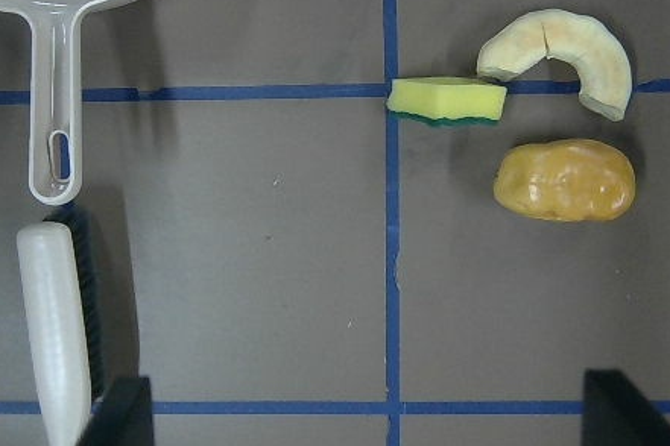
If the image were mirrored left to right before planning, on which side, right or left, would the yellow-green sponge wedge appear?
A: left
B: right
A
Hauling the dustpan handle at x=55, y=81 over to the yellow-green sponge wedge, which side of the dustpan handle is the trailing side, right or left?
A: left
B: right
A
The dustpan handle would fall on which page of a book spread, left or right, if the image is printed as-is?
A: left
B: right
A
